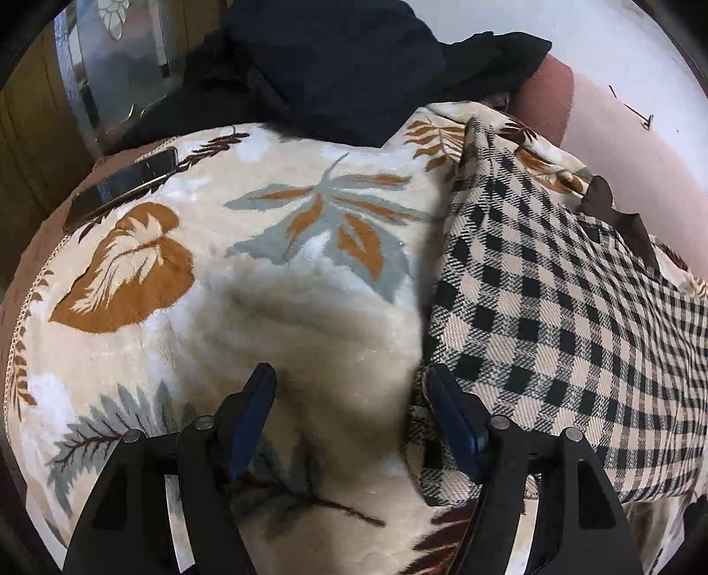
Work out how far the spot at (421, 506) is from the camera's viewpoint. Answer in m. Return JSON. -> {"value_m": 0.097}
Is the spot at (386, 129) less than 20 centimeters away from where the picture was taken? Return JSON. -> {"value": false}
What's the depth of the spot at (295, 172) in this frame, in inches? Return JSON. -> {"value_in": 8.6}
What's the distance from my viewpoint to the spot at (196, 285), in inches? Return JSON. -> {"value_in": 6.0}
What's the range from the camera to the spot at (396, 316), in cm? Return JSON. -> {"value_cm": 13.2}
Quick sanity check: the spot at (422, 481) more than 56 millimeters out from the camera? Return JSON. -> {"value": true}
